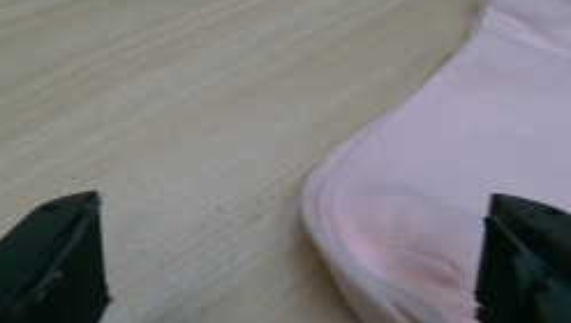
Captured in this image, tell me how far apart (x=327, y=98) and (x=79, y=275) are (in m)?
0.110

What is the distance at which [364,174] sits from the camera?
0.150 m

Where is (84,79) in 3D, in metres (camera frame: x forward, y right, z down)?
(0.158, -0.064, -0.026)

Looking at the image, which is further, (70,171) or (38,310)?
(70,171)

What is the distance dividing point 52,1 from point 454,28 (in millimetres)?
153

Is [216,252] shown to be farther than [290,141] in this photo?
No

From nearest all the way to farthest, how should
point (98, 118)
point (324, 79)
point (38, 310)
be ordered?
point (38, 310), point (98, 118), point (324, 79)

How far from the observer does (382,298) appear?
0.120 meters

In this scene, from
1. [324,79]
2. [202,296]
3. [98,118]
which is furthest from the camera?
[324,79]

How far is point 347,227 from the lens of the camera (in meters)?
0.137

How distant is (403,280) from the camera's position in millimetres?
129

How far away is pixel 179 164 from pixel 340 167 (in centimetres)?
4.7

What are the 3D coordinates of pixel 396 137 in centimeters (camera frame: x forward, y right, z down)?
(16.0, 3.4, -0.7)

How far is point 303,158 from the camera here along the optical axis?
0.499 feet

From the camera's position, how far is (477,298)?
96 mm

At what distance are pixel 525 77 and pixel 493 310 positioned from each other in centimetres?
12.7

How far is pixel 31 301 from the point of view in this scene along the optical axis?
64mm

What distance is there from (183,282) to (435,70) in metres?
0.122

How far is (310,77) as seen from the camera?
0.574 ft

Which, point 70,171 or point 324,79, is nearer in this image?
point 70,171

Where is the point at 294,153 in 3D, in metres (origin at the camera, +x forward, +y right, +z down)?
(0.153, 0.002, -0.002)

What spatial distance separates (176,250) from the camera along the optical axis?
12.6 centimetres

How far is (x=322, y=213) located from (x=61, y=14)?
11.7cm
